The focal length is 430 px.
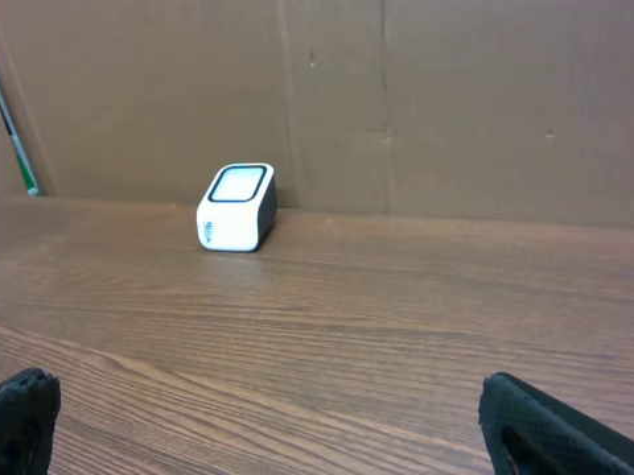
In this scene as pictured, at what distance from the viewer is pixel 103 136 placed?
82.5cm

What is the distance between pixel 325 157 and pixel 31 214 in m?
0.610

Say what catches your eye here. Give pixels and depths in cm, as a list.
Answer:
- scanner [238,209]: 55.7 cm
- brown cardboard wall [455,91]: 55.0 cm

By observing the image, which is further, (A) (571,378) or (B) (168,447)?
(A) (571,378)

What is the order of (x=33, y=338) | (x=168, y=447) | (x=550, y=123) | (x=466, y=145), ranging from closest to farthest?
(x=168, y=447) < (x=33, y=338) < (x=550, y=123) < (x=466, y=145)

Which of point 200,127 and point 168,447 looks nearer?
point 168,447

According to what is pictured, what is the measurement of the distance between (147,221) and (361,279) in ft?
1.366

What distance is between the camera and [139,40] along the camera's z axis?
2.264ft

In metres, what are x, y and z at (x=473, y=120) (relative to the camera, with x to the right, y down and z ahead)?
(0.195, -0.147, 0.557)

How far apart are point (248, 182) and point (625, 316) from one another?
438 mm

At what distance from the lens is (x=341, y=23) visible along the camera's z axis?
56.2cm

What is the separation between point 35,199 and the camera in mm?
902

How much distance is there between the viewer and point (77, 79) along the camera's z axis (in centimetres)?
78.9

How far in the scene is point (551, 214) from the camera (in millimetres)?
574

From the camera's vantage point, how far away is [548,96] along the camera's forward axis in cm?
51.9

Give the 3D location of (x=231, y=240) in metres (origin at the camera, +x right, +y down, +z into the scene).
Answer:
(-0.116, 0.004, 0.569)

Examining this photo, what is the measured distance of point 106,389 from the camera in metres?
0.356

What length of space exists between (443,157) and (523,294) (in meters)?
0.224
